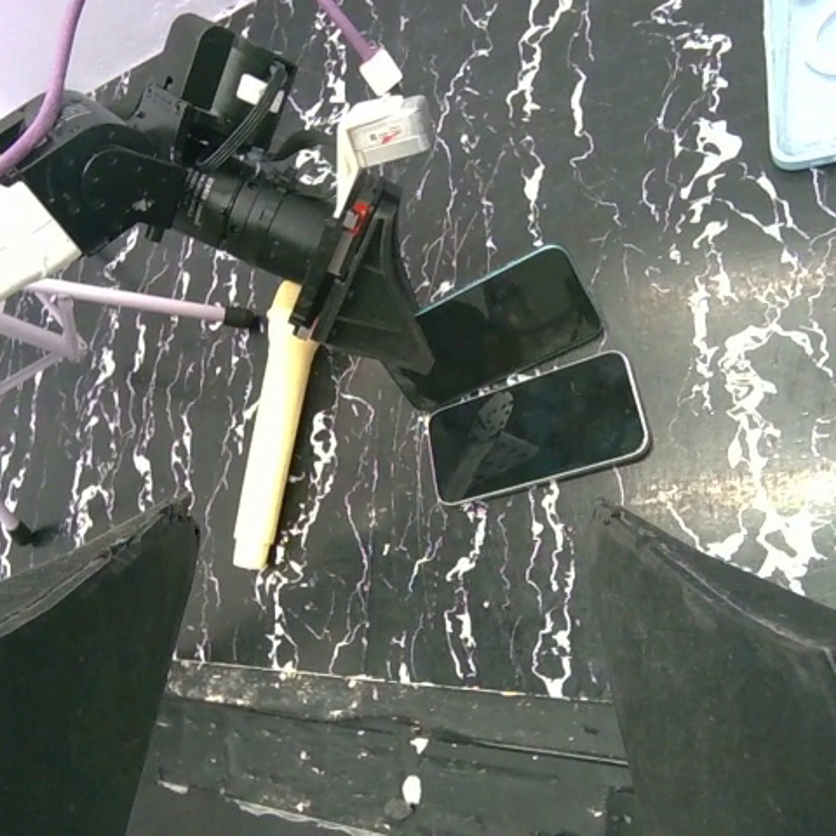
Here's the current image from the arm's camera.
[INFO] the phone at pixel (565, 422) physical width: 7.0 cm
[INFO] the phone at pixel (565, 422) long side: 14.3 cm
